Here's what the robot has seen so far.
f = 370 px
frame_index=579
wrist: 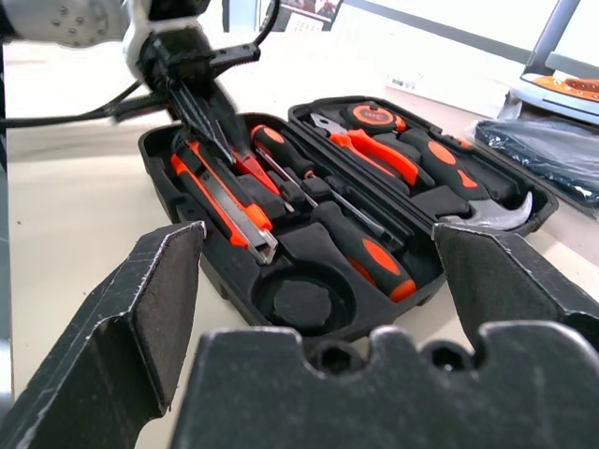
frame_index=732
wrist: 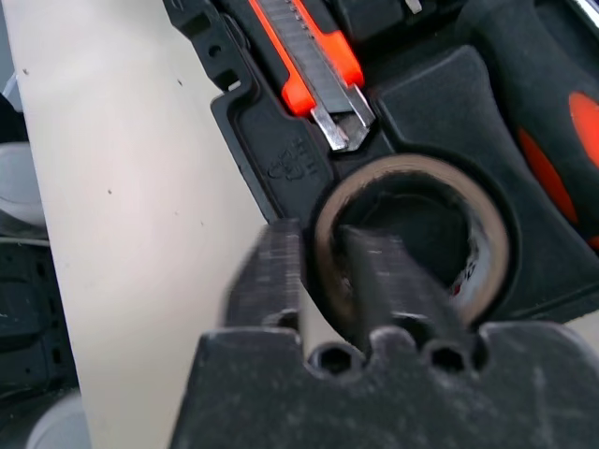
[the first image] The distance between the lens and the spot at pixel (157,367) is 6.4 centimetres.
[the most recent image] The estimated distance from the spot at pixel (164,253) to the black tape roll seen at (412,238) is 9.1 centimetres.
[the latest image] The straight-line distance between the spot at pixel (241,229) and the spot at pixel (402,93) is 7.1 centimetres.
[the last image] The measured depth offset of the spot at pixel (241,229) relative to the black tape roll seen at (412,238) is 3.2 centimetres.
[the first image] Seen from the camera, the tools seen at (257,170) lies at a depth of 28.8 centimetres.
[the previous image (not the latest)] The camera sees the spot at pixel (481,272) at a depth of 7.8 centimetres.
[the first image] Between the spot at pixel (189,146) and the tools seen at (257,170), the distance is 5.5 centimetres.
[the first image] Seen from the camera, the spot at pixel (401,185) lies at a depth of 28.8 centimetres.
